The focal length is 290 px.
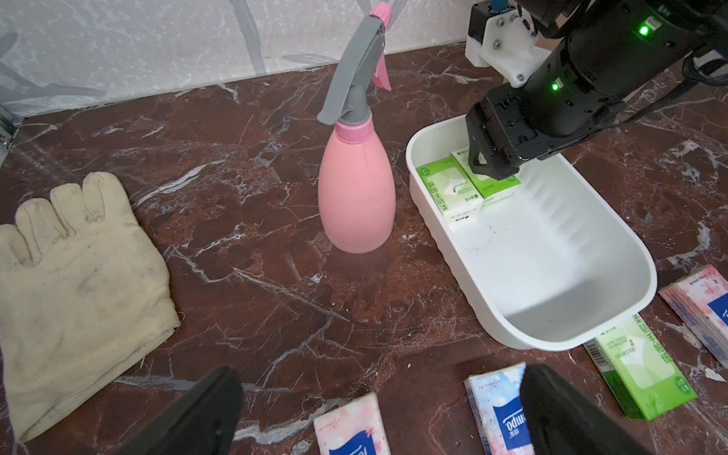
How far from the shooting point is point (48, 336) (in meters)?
0.299

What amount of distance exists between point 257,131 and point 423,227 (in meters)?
0.276

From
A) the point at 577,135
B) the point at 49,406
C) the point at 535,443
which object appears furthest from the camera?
the point at 49,406

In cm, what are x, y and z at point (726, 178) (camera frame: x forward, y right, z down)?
(37.1, 49.3, -6.3)

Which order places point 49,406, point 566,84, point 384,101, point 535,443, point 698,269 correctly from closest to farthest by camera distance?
point 535,443, point 566,84, point 49,406, point 698,269, point 384,101

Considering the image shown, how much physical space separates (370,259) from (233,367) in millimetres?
161

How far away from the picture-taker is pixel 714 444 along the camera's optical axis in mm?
241

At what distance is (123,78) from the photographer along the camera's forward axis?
1.589 ft

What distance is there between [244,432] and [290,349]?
6.7 centimetres

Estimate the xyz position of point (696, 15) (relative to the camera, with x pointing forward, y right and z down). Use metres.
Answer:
(0.131, 0.163, -0.097)

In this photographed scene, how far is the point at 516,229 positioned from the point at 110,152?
54.3 cm

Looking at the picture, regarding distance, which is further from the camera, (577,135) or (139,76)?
(139,76)

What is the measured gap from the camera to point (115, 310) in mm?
308

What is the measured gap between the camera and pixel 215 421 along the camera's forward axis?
0.088 metres

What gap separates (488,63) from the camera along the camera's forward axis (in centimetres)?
26.6

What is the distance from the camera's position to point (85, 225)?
352 mm

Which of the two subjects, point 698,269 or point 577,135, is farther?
point 698,269

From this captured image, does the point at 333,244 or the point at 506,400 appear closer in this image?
the point at 506,400

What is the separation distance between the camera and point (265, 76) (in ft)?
1.635

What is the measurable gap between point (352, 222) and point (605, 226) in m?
0.252

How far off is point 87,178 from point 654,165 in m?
0.746

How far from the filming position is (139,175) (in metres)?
0.400

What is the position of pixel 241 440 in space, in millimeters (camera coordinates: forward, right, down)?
(259, -100, 164)
